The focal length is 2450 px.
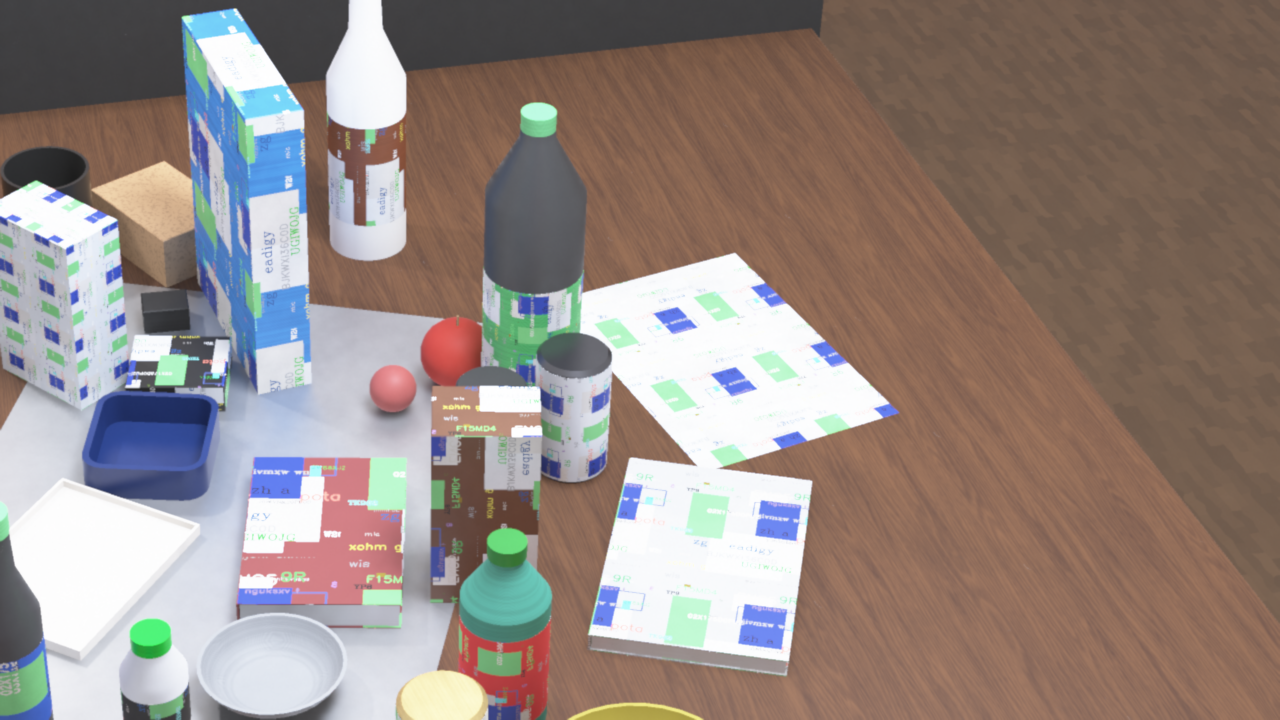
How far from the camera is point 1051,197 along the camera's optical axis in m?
3.792

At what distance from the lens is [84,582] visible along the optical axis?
201.0cm

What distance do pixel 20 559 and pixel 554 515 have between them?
0.450 meters

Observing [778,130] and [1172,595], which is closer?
[1172,595]

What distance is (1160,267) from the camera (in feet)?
11.957

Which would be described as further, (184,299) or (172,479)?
(184,299)

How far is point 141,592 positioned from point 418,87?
88.4cm

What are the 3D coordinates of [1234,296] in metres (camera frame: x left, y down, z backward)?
(-0.872, -0.093, -3.591)

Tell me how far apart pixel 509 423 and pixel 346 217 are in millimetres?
541

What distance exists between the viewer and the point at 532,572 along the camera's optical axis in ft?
6.017

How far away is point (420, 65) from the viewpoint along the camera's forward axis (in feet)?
9.016

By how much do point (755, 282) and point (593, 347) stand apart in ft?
1.182

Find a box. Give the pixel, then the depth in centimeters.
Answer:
(153,221), 236.5 centimeters

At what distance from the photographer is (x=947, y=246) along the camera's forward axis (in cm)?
250.8

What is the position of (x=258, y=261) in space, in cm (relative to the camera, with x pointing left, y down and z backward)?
(33.6, -8.7, -215.5)

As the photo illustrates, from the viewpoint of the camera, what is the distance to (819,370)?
231.7 cm

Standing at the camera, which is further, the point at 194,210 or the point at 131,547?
the point at 194,210

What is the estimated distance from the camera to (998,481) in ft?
7.191
